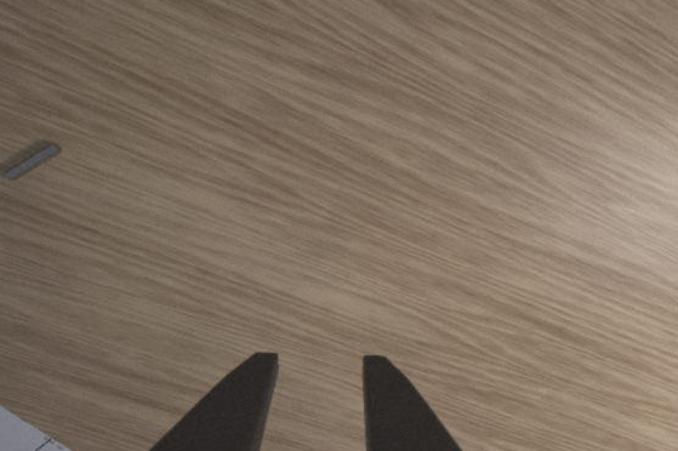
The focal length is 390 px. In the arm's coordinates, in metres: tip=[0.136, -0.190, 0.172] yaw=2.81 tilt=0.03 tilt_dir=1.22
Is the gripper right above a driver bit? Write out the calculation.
Driver bit: at (33, 161)
Spot straight below the gripper: (331, 248)
Error right in the image ≈ -0.157 m
Error up in the image ≈ 0.047 m
Image right, in the arm's axes = (cos(yaw), sin(yaw)) = (cos(2.81), sin(2.81)) = (-0.946, 0.326)
Image up, in the arm's axes = (-sin(yaw), cos(yaw)) = (-0.326, -0.946)
Move = error right × image right + error up × image up = -0.157 × (-0.946, 0.326) + 0.047 × (-0.326, -0.946) = (0.133, -0.096) m
Goal = tip + move = (0.136, -0.190) + (0.133, -0.096) = (0.269, -0.286) m
Distance to move = √(0.133² + (-0.096)²) = 0.164 m
Lined up (within 0.02 m)? 0.164 ≥ 0.02, so no
